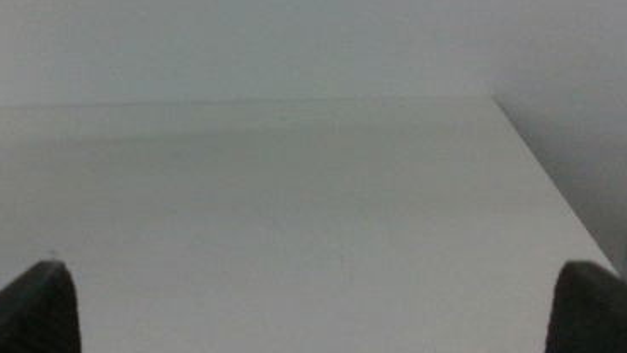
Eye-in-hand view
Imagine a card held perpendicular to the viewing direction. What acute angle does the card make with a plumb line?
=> 29 deg
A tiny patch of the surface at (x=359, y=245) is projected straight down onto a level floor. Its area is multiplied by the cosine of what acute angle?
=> 0 deg
